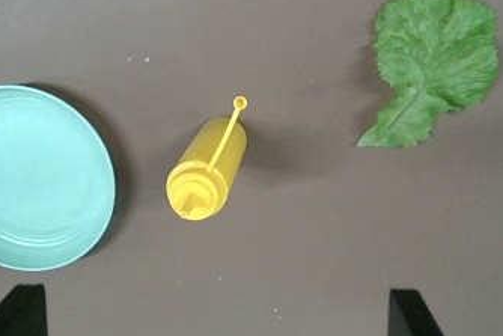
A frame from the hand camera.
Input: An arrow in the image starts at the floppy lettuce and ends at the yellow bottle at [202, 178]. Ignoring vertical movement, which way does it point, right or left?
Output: left
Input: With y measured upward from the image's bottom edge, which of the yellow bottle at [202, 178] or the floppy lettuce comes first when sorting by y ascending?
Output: the yellow bottle
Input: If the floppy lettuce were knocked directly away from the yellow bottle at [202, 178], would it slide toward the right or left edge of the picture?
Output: right
